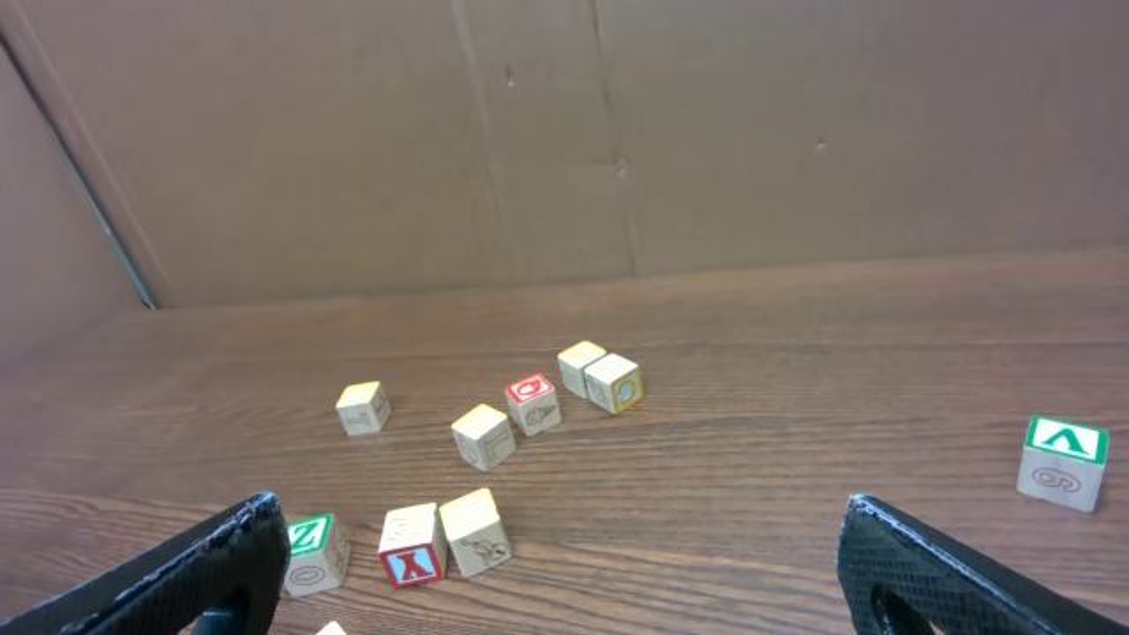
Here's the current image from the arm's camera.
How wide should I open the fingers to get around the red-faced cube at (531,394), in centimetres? Close to 3.6 cm.
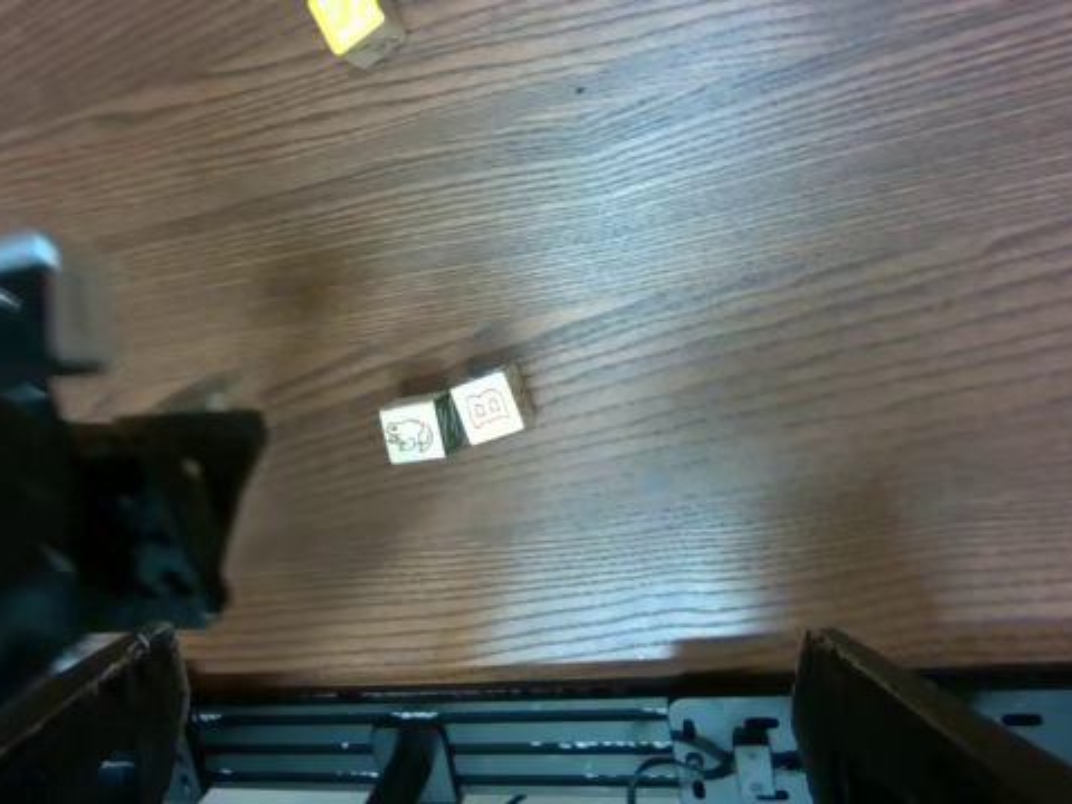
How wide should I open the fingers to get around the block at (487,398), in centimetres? Close to 3.4 cm.
